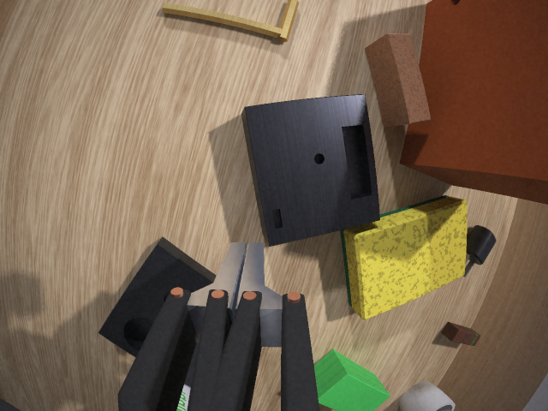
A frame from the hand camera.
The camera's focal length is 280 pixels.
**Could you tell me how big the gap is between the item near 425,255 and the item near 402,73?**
6 centimetres

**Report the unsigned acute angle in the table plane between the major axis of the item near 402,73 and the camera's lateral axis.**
76 deg

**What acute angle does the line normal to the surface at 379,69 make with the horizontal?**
0 deg

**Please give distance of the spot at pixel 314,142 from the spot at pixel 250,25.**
9 centimetres

